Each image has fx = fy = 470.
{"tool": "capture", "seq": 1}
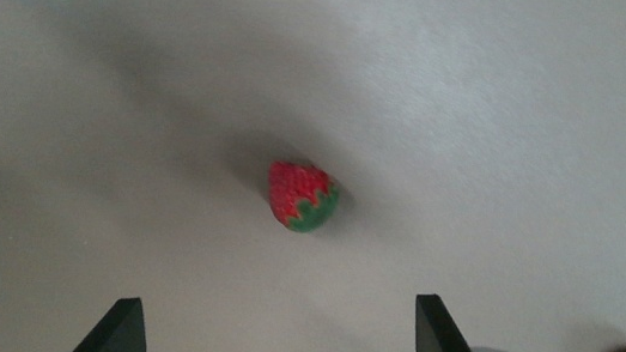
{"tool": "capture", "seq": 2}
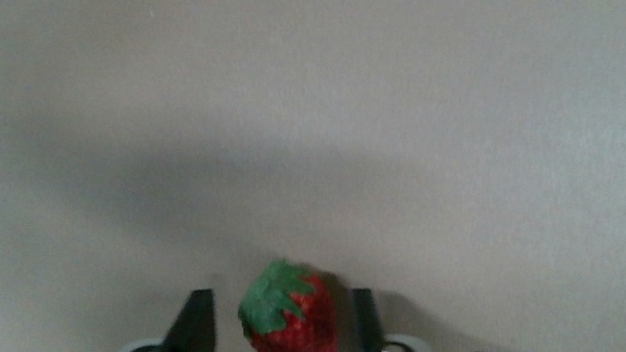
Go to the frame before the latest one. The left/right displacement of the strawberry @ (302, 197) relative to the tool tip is 0.007 m to the right.
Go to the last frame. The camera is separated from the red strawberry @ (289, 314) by 0.148 m.
